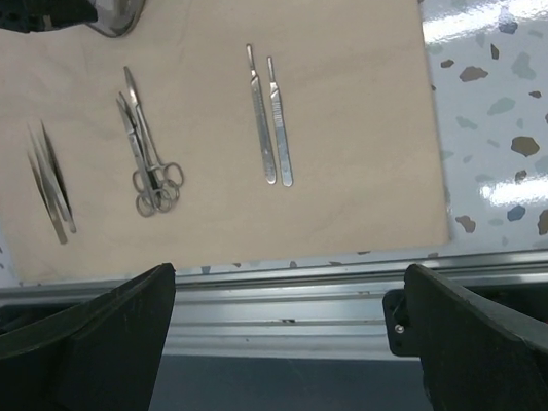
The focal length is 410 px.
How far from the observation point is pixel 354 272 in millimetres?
408

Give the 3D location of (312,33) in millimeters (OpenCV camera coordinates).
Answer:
(35, -155, 369)

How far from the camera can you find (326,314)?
43.1 cm

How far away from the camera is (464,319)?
0.312 ft

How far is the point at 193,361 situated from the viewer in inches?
20.55

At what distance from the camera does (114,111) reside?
476mm

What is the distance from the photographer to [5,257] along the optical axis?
0.62 meters

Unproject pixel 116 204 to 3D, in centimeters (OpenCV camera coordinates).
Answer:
(-19.4, 0.0, 50.9)

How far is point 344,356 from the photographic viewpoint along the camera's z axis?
0.43 metres

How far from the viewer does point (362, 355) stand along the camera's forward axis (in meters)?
0.42

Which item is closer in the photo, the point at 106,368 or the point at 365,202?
the point at 106,368

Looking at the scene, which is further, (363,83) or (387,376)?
(387,376)

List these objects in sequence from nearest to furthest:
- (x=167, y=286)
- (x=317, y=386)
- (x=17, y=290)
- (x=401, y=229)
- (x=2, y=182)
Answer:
(x=167, y=286)
(x=401, y=229)
(x=317, y=386)
(x=2, y=182)
(x=17, y=290)

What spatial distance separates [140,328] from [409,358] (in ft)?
1.19

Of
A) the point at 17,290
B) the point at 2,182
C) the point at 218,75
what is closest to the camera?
the point at 218,75

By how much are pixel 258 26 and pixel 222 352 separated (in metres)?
0.37

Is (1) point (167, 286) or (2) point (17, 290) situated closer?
(1) point (167, 286)

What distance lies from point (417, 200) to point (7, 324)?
24.29 inches

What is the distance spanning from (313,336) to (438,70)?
0.30 metres

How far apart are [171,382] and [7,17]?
45.2 cm

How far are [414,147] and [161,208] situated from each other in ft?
0.96

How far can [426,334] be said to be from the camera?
0.401ft

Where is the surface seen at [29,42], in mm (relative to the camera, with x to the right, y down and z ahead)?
(-292, -194, 501)
